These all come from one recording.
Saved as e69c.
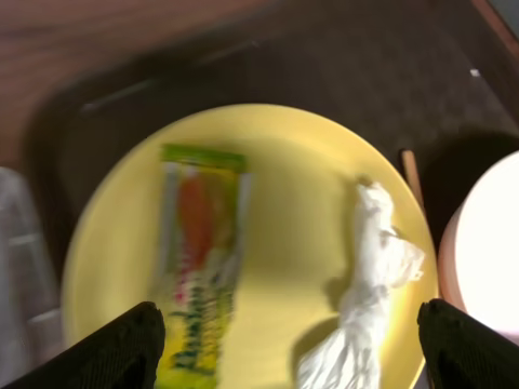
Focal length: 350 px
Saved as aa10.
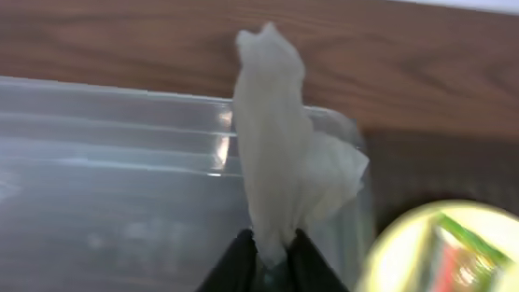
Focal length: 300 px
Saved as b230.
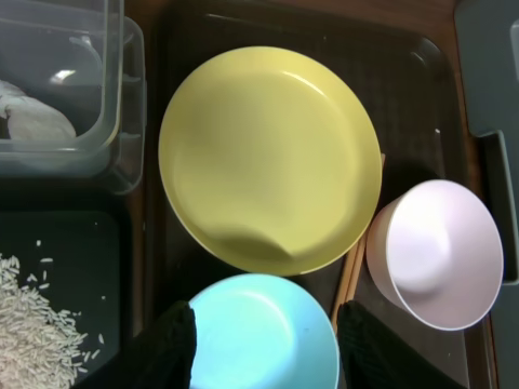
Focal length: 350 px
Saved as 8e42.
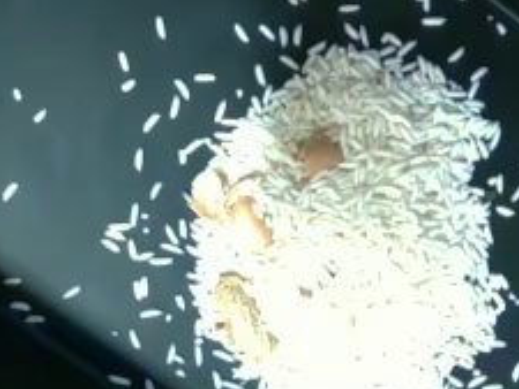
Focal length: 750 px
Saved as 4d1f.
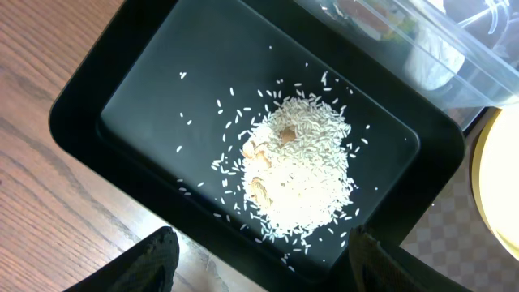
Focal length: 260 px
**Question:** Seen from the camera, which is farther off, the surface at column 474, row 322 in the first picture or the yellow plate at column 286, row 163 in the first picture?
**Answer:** the yellow plate at column 286, row 163 in the first picture

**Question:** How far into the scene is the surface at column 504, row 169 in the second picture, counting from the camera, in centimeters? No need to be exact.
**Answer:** around 26 centimetres

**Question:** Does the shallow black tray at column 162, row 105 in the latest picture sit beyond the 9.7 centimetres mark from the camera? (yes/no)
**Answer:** yes

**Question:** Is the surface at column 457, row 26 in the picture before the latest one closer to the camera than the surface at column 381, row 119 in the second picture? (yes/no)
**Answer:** yes

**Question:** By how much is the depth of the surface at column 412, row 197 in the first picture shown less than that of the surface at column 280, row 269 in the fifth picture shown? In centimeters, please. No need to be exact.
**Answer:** 5 centimetres

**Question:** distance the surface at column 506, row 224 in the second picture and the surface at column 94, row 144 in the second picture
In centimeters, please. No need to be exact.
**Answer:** around 33 centimetres

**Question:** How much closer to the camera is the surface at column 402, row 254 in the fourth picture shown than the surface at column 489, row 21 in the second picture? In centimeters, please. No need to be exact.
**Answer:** 12 centimetres

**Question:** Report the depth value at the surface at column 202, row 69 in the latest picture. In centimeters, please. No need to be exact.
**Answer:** around 23 centimetres

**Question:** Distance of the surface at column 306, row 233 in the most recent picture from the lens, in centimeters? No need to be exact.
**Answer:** around 24 centimetres

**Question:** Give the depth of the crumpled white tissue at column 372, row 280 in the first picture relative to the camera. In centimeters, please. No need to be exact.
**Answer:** around 17 centimetres

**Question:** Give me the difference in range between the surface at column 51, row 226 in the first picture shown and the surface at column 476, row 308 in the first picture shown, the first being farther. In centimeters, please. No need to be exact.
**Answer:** around 3 centimetres

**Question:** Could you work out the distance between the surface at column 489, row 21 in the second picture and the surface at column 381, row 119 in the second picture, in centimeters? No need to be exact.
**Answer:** around 21 centimetres

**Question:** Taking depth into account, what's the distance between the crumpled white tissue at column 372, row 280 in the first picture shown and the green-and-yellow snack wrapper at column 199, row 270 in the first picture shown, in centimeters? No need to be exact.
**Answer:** around 9 centimetres

